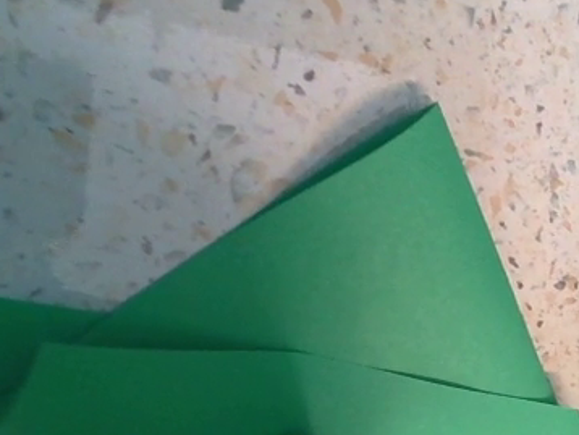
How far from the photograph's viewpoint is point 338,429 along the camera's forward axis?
94 mm

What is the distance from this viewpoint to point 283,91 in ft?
0.284

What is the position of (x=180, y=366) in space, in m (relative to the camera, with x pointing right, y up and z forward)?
(-0.014, -0.019, 0.081)

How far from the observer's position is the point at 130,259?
79 millimetres

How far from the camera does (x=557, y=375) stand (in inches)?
4.64

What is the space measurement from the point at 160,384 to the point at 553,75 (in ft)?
0.272

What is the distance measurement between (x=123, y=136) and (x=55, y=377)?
30 mm

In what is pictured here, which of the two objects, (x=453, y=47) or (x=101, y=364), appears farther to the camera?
(x=453, y=47)

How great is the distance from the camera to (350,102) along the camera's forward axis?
0.091m

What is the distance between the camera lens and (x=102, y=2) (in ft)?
0.246

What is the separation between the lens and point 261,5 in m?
0.084

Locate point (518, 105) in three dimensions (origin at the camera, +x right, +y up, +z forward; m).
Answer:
(0.039, 0.019, 0.106)

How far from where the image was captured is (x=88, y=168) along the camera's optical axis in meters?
0.076

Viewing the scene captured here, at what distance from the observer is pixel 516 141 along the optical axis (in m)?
0.107

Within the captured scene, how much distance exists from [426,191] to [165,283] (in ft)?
0.138

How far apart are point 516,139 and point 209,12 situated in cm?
5.7

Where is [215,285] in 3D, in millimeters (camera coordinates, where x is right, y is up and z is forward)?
(-10, -9, 83)

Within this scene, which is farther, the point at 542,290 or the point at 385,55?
the point at 542,290

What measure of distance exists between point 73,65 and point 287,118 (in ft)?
0.093

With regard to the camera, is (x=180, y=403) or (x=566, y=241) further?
(x=566, y=241)
